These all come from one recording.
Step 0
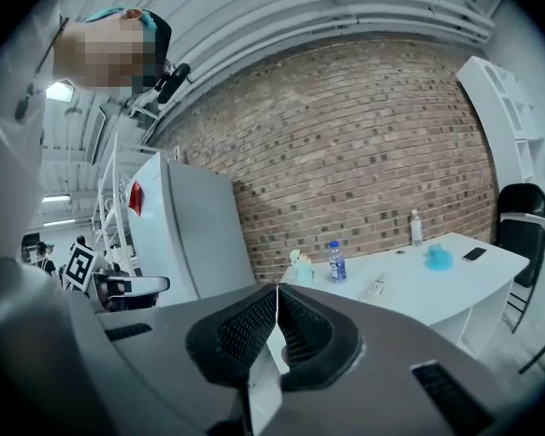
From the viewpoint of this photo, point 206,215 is 0.72m away.
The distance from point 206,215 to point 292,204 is 0.53m.
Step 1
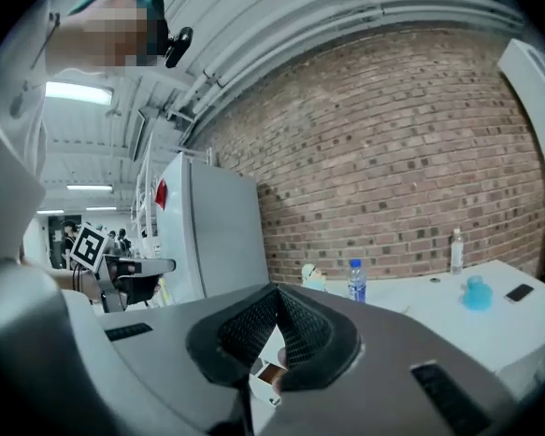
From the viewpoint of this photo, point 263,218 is 1.06m away.
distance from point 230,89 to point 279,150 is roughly 1.14m
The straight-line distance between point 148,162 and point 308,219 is 1.24m.
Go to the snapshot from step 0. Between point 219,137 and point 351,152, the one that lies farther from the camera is point 219,137.
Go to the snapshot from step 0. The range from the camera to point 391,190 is 0.69m.
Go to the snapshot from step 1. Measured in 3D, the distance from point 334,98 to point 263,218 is 0.97m.
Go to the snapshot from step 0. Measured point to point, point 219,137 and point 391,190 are 1.34m apart.
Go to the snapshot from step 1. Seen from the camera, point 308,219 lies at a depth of 0.86m.
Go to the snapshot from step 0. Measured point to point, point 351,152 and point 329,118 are 0.28m apart.
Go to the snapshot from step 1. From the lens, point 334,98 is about 0.69m away.
